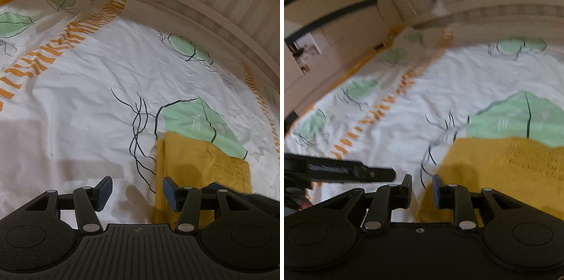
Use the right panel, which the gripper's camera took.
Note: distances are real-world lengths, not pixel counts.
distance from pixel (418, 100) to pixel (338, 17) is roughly 34.5 inches
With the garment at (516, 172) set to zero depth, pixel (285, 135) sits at 15.7 inches.
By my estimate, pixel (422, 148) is 11.9 inches from the camera.
